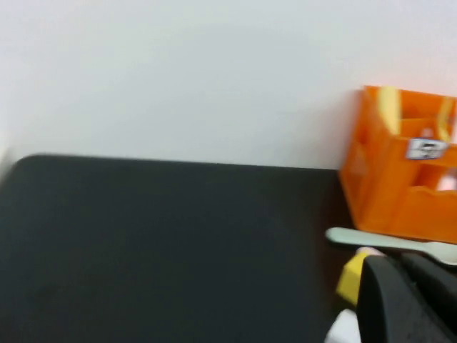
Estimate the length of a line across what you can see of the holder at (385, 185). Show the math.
Physical size ≈ 18.7 cm
Edges: (398, 88), (398, 236)
Size in pixels = 236 - 88 = 148 px
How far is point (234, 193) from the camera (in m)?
0.532
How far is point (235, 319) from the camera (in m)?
0.376
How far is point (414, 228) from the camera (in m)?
0.481
